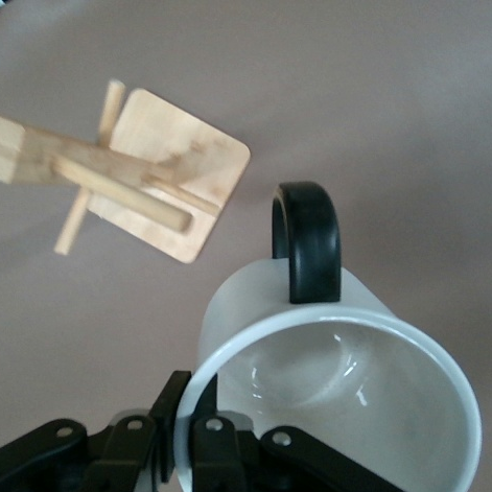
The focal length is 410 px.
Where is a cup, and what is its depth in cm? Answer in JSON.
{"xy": [308, 354], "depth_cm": 20.5}
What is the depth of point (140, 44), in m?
0.482
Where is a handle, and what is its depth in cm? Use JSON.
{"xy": [306, 234], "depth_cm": 12.3}
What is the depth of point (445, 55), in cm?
45.3
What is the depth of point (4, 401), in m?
0.567
